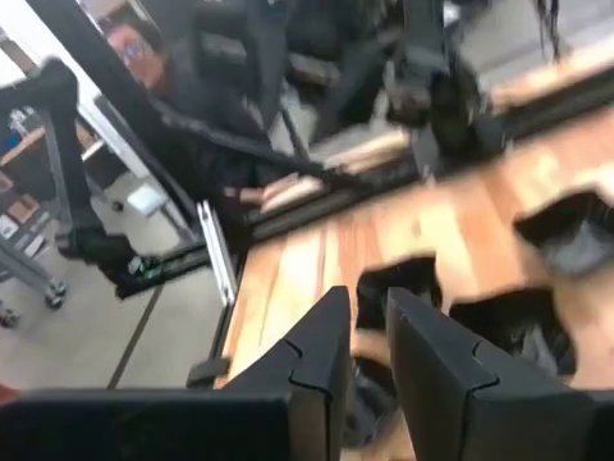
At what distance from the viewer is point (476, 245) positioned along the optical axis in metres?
0.449

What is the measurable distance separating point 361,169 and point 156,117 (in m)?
0.296

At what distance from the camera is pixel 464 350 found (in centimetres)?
7.0

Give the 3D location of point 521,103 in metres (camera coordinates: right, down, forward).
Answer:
(0.310, -0.184, 0.584)

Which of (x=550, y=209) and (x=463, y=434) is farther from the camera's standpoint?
(x=550, y=209)

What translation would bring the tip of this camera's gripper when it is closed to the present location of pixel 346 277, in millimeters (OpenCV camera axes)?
(33, 39, 408)

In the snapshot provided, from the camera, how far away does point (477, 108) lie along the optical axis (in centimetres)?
53.5

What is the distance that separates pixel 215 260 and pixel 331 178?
0.204 meters

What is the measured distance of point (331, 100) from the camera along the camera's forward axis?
0.970 ft

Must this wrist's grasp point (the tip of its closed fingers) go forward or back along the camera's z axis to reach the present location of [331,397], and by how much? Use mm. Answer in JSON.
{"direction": "back", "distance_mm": 43}

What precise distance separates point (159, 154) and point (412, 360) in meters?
0.536

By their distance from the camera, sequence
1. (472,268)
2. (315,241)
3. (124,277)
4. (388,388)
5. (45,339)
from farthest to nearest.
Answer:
(45,339) > (124,277) > (315,241) > (472,268) > (388,388)

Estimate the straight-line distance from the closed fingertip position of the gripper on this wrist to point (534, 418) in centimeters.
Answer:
6.6

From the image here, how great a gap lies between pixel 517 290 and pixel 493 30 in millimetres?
2946

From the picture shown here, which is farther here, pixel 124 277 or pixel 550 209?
pixel 124 277

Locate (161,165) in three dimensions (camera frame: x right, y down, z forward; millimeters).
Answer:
(-194, -87, 570)

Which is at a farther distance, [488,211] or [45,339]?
[45,339]

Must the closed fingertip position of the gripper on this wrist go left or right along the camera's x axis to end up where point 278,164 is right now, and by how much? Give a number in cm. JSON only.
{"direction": "left", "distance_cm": 5.5}

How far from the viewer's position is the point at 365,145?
0.720 m

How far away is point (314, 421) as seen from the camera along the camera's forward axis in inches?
1.93

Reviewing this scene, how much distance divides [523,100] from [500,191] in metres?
0.190

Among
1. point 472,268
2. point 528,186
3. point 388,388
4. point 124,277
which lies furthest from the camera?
point 124,277

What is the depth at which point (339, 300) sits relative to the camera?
0.318ft

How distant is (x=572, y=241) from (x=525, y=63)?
2.203 metres

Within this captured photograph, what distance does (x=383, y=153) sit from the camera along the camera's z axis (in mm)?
662

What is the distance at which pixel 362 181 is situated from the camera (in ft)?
1.950

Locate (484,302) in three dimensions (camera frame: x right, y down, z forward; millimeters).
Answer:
(155, 63, 355)
